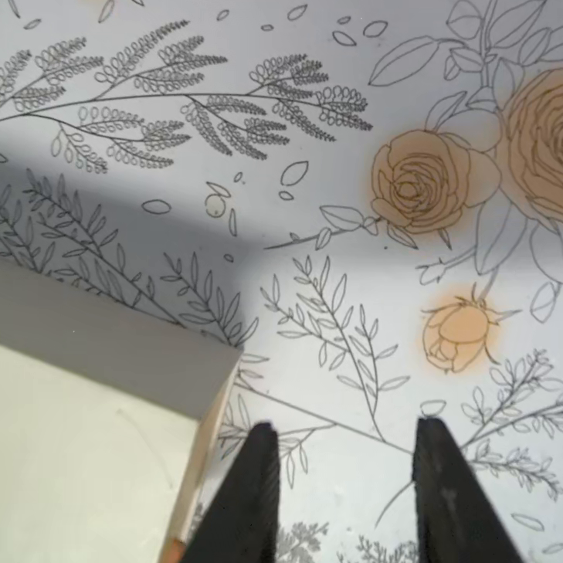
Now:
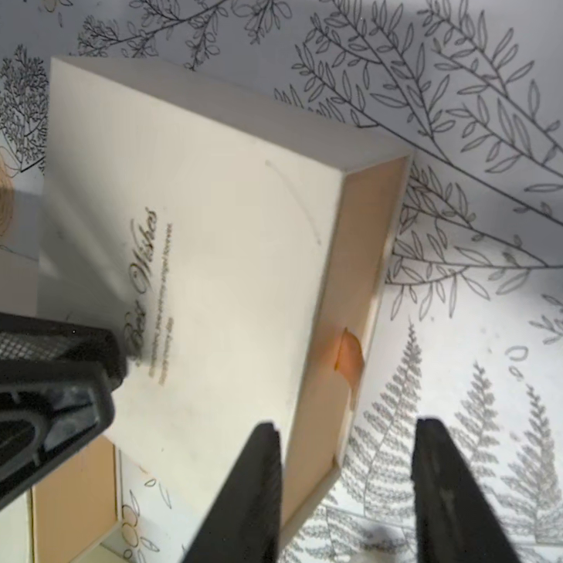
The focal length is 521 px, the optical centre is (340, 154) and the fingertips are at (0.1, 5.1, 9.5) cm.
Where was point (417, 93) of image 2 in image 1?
[29, 257]
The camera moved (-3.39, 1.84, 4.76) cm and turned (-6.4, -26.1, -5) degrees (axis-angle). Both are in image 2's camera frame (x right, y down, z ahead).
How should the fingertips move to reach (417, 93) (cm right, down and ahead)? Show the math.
Same point in image 1: (29, 257)
Lens distortion: small
Corrected for the turn = (29, 257) rotated by (6.4, 26.1, 5) degrees = (295, 173)
Parallax in x = 295 − 417 = -122 px
Pixels from centre = 295 − 340 = -45 px
Depth = (focal length × move right − pixels from centre × move ahead) / parallax = (521 × (-3.39) − (-45) × 4.76) / (-122) = (-1766.19 − (-214.2)) / (-122) = -1551.99 / (-122) = 12.7 cm
Right of the camera = (x − centre x) × depth / focal length = (417 − 340) × 12.7 / 521 = 1.9 cm
Down from the camera = (y − centre y) × depth / focal length = (93 − 154) × 12.7 / 521 = -1.5 cm
Offset = (right, down, depth) − fingertips = (1.9, -1.5, 12.7) − (0.1, 5.1, 9.5) = (1.8, -6.6, 3.2) cm
Would the fingertips close on that exact spot? no
